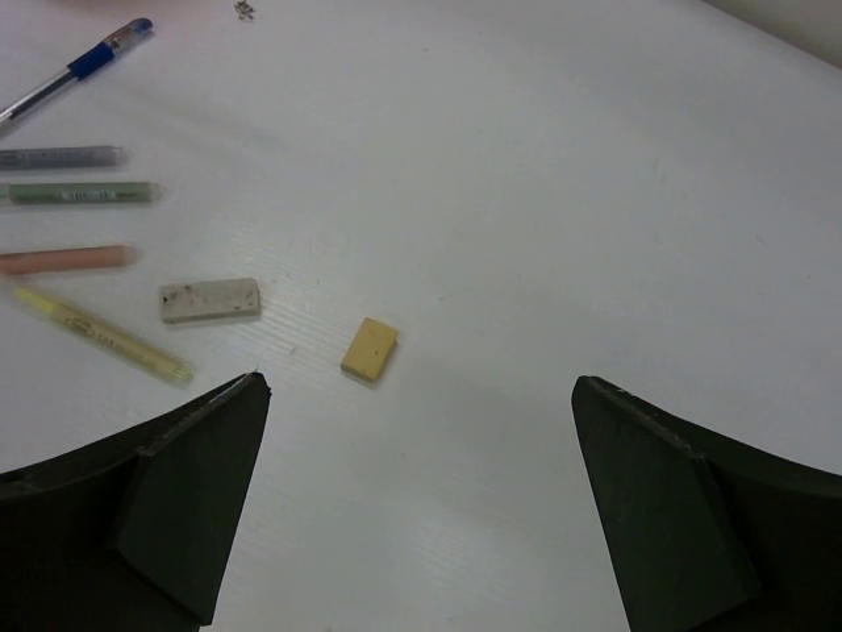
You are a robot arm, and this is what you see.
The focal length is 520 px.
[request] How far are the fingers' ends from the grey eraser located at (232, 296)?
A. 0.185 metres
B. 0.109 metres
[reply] A
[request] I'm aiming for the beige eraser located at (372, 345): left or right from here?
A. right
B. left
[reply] B
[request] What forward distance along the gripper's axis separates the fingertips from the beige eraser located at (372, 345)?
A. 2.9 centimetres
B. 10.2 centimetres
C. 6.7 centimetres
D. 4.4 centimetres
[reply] B
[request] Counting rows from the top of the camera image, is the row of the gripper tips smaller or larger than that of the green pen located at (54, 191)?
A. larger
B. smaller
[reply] A
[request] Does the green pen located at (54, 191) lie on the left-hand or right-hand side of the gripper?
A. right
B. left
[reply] B
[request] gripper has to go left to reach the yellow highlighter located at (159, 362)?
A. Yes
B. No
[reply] A
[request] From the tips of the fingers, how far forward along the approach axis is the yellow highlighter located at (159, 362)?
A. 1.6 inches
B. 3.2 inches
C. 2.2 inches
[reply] B
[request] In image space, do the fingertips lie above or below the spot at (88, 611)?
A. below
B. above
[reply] B
